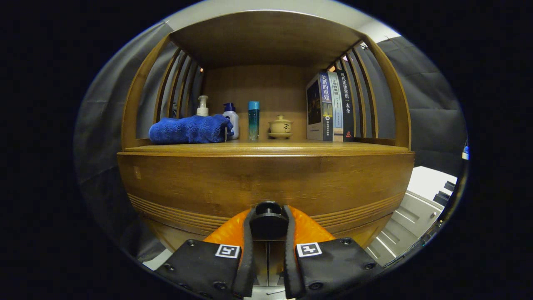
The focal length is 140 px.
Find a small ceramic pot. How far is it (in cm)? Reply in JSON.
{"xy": [280, 125], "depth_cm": 42.7}
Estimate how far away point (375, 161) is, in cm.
14.8
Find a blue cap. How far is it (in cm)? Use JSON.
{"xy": [254, 103], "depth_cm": 41.8}
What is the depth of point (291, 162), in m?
0.142
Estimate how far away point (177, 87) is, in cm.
29.6
